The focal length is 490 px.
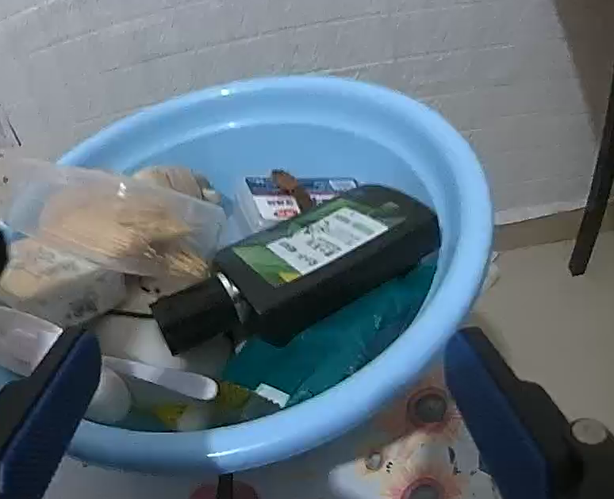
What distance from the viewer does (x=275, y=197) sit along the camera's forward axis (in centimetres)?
25.7

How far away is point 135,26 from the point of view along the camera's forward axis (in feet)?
2.132

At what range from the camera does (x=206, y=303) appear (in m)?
0.181

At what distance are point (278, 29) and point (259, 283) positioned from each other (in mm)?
591

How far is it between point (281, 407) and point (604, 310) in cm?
90.4

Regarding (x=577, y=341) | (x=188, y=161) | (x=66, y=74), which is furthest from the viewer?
(x=577, y=341)

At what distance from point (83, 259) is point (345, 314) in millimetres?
106

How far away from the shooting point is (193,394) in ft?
0.602

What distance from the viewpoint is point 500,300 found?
0.913 meters

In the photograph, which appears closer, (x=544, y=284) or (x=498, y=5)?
(x=498, y=5)

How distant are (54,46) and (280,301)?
2.361 feet

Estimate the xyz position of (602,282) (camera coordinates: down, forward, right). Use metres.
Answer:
(0.082, 0.877, 0.612)

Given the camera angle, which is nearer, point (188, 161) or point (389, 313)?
point (389, 313)

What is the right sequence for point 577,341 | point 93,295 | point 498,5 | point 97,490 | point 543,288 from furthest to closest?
point 543,288 > point 577,341 > point 498,5 > point 97,490 > point 93,295

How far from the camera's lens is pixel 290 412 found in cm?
13.7

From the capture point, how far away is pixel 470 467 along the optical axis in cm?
20.0

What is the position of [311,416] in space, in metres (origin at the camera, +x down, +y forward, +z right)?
(0.048, 0.135, 0.002)

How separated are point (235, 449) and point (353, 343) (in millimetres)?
61

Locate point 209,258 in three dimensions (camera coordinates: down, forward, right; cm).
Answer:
(0.4, 19.9, -4.0)

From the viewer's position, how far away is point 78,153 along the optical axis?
28.2 centimetres

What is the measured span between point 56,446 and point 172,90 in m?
0.732

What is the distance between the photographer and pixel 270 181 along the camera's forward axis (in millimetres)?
268

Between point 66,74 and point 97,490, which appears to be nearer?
point 97,490
